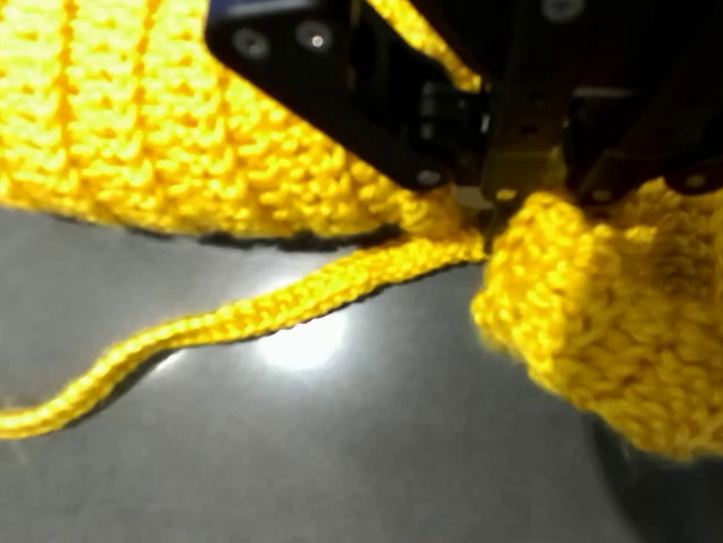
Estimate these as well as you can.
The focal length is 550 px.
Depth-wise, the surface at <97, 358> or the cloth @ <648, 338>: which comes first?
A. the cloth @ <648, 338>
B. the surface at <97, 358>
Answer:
A.
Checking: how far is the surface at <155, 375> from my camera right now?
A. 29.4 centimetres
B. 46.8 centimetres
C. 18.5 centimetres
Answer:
C.
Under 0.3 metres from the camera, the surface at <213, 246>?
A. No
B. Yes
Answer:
B.
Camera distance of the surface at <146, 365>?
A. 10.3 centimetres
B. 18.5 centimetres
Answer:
B.
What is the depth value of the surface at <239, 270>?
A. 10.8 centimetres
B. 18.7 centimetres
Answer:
B.
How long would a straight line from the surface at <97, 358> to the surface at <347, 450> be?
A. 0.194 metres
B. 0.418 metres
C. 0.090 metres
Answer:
C.
